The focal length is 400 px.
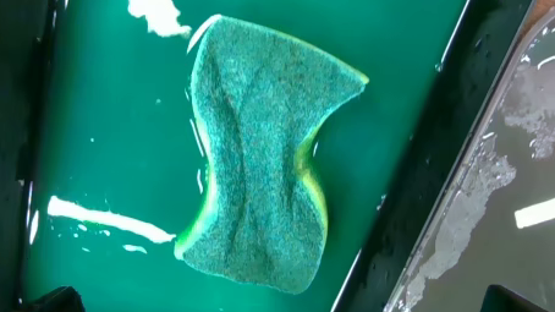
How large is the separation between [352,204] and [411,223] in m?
0.032

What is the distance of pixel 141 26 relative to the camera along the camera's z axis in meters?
0.179

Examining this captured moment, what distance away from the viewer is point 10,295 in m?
0.208

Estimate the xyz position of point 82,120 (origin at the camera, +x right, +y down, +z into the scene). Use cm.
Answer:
(-9.3, -1.7, 19.1)

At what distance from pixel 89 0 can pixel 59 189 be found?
0.092 metres

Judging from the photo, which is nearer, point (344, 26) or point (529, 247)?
point (344, 26)

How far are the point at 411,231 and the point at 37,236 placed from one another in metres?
0.189

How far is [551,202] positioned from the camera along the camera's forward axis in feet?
0.667

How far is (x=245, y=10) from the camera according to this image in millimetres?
177

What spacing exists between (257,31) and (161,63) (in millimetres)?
55

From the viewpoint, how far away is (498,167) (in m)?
0.198

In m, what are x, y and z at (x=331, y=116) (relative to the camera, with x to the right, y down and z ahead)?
(0.026, -0.019, 0.190)

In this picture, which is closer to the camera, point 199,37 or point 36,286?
point 199,37

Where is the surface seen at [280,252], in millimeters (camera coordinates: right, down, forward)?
(1, 44, 178)

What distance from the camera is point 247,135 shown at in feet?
0.534

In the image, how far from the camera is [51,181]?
199mm

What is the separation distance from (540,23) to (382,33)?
66 mm

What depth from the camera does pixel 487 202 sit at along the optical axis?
0.668ft

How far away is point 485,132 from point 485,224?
5.1 centimetres

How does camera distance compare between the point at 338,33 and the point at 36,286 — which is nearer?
the point at 338,33

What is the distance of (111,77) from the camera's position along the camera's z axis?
18.5cm
